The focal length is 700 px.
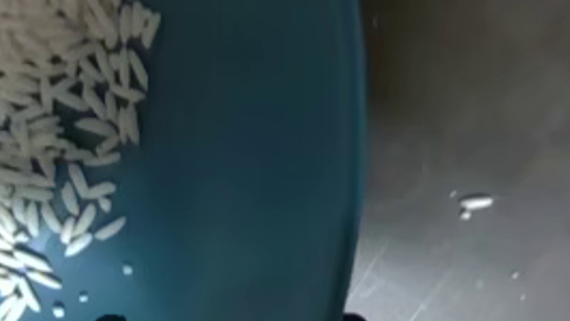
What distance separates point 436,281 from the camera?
0.437 feet

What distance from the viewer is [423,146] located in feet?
0.414

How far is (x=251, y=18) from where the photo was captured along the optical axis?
0.334ft

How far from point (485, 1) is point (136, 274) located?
0.076 metres

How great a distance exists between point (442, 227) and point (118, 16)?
6.9 centimetres

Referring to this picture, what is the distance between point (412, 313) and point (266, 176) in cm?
4.8

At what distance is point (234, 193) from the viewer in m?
0.110

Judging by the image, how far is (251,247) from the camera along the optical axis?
10.7 cm

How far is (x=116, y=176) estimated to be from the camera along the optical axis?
0.385 feet

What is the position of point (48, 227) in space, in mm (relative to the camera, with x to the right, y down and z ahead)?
(-41, 12, 119)

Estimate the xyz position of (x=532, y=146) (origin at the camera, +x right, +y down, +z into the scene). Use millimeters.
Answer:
(43, -3, 127)

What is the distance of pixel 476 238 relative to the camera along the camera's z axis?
131 mm

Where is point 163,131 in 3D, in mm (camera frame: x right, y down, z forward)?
(-20, -5, 114)

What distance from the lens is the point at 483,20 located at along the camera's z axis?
0.120 m

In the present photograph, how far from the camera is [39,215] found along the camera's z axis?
11.8 cm

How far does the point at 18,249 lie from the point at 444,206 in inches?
3.00
